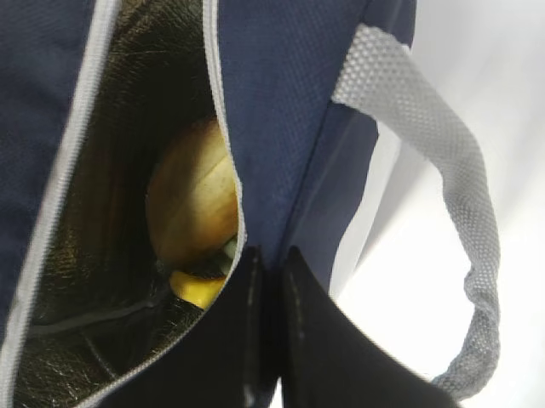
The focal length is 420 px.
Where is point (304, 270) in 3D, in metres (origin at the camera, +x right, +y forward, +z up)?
(0.007, 0.101, -0.020)

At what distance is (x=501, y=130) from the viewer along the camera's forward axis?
307mm

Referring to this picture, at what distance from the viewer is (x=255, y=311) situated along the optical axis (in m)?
0.085

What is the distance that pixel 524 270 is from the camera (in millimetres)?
298

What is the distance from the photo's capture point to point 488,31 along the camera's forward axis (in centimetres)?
31.3

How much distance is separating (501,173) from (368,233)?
105mm

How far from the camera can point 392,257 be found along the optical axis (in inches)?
12.85

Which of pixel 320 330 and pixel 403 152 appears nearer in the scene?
pixel 320 330

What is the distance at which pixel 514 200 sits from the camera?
0.992 feet

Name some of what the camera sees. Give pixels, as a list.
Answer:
- yellow banana (197, 290)
- golden-brown bread (192, 205)

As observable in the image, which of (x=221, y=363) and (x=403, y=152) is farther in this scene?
(x=403, y=152)

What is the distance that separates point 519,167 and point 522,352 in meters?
0.130

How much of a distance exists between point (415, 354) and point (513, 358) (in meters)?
0.066

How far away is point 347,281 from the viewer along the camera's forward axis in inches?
13.26

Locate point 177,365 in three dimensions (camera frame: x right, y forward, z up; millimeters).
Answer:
(-15, 66, -28)

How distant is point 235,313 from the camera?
0.273 feet

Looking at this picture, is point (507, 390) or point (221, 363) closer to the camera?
point (221, 363)

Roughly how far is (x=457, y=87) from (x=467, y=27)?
4.5cm
